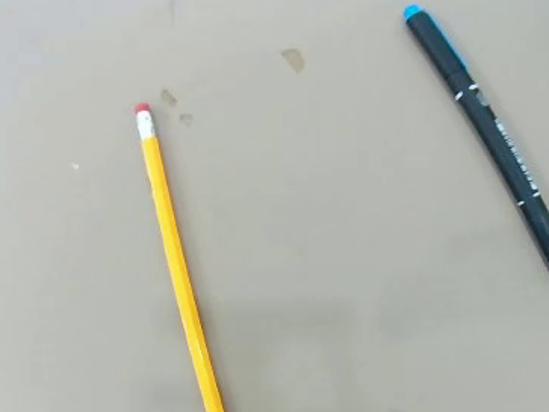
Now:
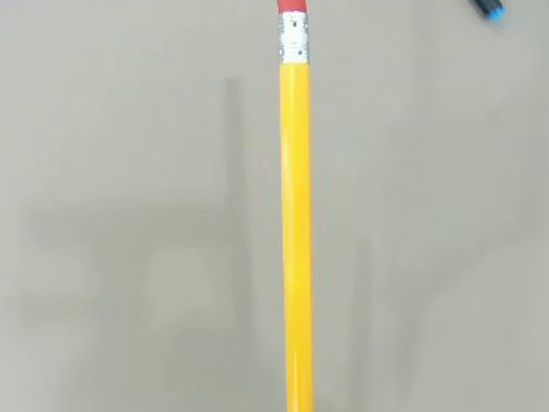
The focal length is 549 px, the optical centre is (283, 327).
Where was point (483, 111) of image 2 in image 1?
[539, 372]
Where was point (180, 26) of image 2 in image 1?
[267, 262]
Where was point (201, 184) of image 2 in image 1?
[267, 411]
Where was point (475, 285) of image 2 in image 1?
out of view
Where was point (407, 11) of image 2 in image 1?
[481, 269]
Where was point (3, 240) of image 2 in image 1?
out of view
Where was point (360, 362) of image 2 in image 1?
out of view
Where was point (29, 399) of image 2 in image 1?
out of view
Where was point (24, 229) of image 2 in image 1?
out of view
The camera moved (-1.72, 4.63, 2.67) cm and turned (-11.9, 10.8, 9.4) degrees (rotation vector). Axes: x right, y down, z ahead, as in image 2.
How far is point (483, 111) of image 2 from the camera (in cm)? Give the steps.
Match in image 1: (539, 372)
Lens distortion: too large to triangulate
Estimated depth: about 20.1 cm
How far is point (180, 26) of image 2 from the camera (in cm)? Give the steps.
Match in image 1: (267, 262)
Lens distortion: too large to triangulate
Estimated depth: about 18.4 cm
